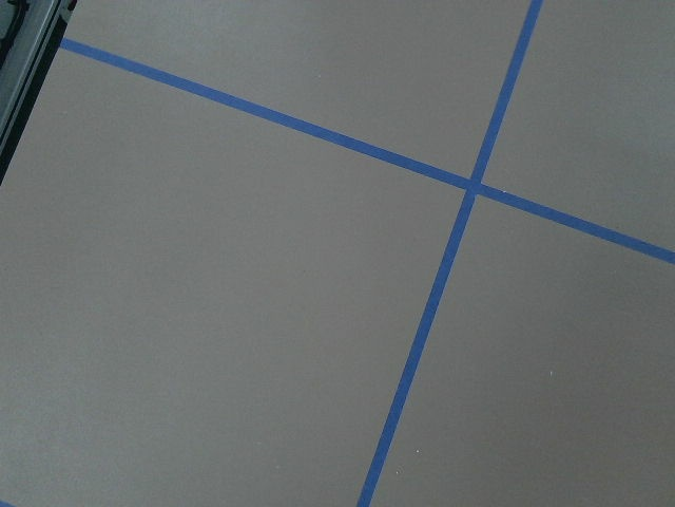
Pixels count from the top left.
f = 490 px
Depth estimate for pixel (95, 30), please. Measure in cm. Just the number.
44.6
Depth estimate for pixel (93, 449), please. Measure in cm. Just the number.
42.5
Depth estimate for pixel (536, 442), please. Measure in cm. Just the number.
41.9
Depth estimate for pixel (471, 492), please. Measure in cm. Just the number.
41.7
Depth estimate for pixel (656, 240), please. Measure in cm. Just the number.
42.7
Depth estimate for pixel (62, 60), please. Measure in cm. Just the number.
44.4
